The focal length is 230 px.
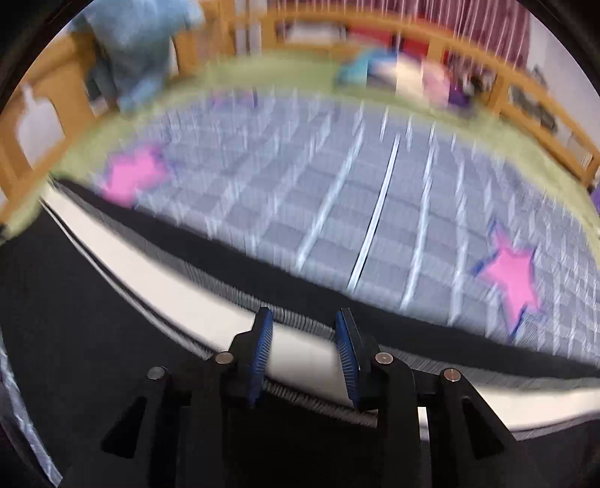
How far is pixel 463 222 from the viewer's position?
19.1cm

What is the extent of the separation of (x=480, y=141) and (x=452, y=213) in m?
0.353

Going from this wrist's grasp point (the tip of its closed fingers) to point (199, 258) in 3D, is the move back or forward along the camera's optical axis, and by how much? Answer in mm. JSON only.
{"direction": "forward", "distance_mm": 31}

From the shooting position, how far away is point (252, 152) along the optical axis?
23.8 cm

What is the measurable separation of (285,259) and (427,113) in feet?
1.592

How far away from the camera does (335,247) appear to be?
0.177m

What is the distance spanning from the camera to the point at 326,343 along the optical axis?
0.412 feet

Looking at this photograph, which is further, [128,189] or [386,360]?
[128,189]

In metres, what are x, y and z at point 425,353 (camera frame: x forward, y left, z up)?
(0.119, -0.074, -0.059)

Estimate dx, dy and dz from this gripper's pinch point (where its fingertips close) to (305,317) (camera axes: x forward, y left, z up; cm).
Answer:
(0.6, 0.0, 0.0)

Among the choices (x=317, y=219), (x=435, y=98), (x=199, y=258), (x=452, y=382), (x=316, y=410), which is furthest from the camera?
(x=435, y=98)

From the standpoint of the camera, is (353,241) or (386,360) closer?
(386,360)

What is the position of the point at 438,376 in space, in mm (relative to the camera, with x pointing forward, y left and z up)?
(69, -52, -46)

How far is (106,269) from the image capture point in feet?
0.479

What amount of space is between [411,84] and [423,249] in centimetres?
48.7

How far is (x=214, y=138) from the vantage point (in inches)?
10.29

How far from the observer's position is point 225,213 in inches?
7.57

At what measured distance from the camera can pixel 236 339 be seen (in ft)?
0.295

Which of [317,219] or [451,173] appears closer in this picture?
[317,219]

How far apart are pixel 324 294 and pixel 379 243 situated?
0.222 ft

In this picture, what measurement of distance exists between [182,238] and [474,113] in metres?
0.651

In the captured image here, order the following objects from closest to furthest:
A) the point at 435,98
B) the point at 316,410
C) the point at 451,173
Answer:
1. the point at 316,410
2. the point at 451,173
3. the point at 435,98

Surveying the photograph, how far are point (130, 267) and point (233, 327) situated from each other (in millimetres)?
106

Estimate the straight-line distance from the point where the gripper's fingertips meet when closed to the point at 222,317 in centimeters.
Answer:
5.3

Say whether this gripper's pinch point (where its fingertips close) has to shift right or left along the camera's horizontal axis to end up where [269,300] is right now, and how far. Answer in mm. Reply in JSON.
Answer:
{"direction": "left", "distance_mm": 22}

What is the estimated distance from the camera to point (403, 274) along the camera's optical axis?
0.164 m

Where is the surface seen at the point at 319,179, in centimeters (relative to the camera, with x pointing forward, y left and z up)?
(21.4, -1.5, 7.4)
